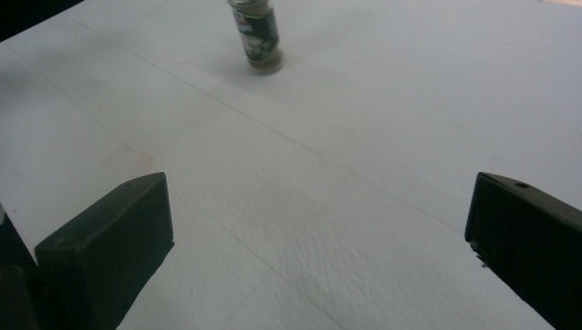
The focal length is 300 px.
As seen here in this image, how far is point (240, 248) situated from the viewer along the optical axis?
210 millimetres

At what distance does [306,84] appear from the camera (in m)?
0.298

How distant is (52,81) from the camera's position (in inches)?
14.38

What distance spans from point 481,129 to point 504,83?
2.48 inches

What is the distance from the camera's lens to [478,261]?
0.184 m

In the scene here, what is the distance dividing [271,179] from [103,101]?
0.229 metres

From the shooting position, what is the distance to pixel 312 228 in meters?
0.211

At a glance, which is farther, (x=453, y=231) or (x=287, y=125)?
(x=287, y=125)

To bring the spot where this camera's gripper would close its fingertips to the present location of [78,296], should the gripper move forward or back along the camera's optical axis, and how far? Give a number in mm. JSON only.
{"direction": "back", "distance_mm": 57}

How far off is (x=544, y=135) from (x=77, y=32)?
0.570m

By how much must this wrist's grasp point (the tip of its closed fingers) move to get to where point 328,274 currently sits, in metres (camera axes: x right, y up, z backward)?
(0.016, -0.064, -0.079)

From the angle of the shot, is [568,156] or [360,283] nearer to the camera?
[360,283]

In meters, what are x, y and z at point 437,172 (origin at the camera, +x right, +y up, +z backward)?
(0.110, -0.006, -0.223)

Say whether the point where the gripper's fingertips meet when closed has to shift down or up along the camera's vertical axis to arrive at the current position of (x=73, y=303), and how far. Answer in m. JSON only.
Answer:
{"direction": "down", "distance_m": 0.019}

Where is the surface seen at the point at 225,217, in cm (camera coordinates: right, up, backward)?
(-4.9, -4.0, -22.6)

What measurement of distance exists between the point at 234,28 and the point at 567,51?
352mm

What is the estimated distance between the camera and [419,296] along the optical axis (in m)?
0.178

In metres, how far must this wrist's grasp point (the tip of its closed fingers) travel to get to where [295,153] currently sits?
0.139

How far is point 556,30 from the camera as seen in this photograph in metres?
0.294

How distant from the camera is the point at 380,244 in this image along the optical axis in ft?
0.650

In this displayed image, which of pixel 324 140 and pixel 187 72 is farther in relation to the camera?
pixel 187 72

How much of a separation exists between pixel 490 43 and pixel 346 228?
249 millimetres

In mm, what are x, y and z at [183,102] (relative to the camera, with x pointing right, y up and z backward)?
(-111, 65, -309)

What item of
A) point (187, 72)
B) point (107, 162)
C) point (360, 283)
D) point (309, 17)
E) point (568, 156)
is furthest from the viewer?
point (309, 17)

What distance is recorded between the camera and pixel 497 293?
17.3cm

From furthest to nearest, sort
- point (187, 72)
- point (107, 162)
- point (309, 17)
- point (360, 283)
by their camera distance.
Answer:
1. point (309, 17)
2. point (187, 72)
3. point (107, 162)
4. point (360, 283)

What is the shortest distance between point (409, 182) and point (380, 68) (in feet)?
0.437
